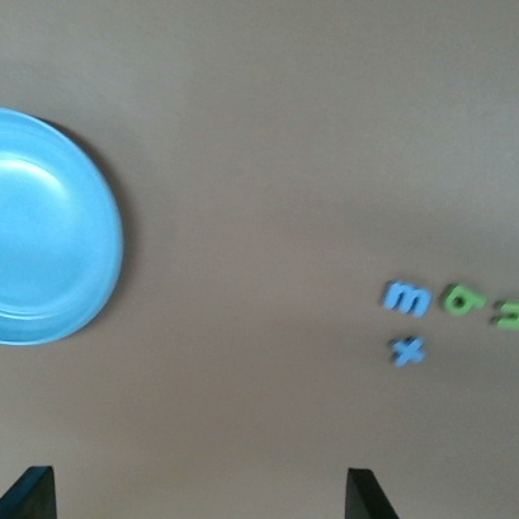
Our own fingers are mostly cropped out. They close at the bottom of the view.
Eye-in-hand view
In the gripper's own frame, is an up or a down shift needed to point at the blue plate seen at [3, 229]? Up.
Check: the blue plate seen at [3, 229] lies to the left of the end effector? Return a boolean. True
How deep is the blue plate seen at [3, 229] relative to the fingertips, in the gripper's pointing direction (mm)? Approx. 275 millimetres.
